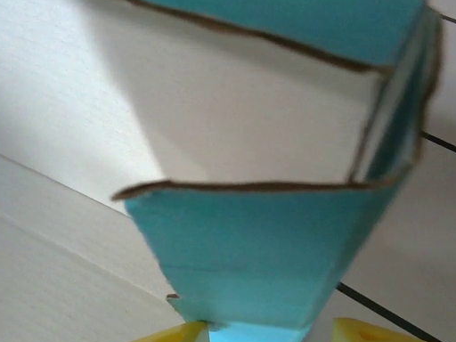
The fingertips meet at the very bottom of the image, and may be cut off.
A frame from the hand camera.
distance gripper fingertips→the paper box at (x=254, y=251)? 1.8 inches away.
